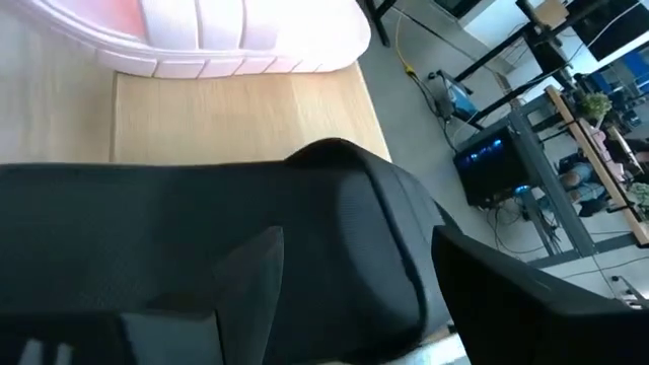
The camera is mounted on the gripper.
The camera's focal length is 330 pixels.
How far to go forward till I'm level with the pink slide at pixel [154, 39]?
6.6 cm
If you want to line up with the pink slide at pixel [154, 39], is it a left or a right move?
left
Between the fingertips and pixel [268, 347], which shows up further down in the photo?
pixel [268, 347]
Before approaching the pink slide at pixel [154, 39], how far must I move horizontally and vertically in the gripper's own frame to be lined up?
9.1 cm to the left / 6.5 cm up
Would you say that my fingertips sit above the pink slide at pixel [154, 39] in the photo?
no
